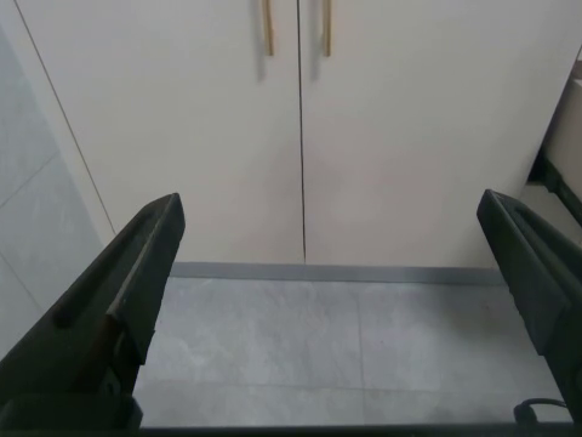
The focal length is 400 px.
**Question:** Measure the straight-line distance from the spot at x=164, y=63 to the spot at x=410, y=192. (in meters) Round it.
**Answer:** 0.41 metres

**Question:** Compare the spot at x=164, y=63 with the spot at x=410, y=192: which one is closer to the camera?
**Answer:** the spot at x=164, y=63

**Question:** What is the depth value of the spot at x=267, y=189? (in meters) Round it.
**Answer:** 0.65 metres

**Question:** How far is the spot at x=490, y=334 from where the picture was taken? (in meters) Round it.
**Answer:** 0.75 metres

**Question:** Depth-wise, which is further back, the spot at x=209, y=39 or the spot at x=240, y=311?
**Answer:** the spot at x=240, y=311

